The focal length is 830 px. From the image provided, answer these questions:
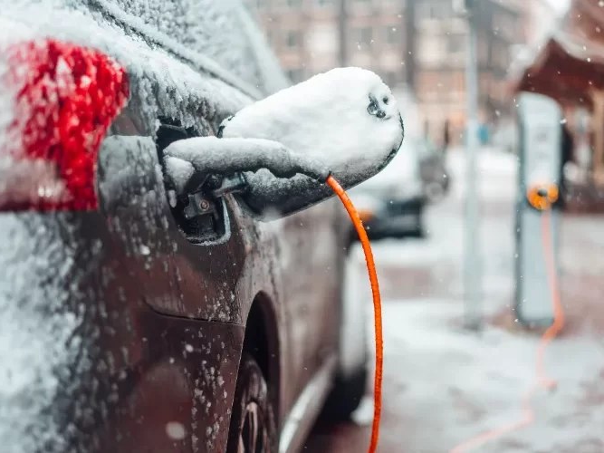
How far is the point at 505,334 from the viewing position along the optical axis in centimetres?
630

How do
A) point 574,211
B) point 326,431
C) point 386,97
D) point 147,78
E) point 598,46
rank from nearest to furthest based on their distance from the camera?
1. point 147,78
2. point 386,97
3. point 326,431
4. point 598,46
5. point 574,211

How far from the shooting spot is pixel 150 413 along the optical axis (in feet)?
4.12

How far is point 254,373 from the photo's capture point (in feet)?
6.42

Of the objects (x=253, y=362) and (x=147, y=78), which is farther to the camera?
(x=253, y=362)

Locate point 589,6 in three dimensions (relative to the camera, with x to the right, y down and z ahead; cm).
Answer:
(356, -272, 1034)

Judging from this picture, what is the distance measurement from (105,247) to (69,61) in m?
0.27

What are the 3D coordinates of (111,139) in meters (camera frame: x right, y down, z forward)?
(-0.29, -0.13, 1.25)

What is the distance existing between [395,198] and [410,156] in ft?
4.30

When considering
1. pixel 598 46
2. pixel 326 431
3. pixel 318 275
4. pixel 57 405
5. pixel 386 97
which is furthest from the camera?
pixel 598 46

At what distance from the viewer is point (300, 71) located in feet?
15.4

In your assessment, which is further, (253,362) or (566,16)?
(566,16)

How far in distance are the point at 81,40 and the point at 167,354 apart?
0.50 metres

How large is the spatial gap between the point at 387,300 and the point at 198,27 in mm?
5839

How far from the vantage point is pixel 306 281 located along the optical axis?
2.87 metres

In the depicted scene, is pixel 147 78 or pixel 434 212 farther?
pixel 434 212

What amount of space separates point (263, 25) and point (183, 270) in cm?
296

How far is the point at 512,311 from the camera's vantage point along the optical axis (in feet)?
23.5

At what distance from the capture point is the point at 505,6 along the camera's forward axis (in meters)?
75.6

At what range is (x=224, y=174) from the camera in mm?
1479

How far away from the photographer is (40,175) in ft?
3.77

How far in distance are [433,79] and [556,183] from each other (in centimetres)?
6916

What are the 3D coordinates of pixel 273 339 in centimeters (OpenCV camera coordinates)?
(-8, 30, 220)
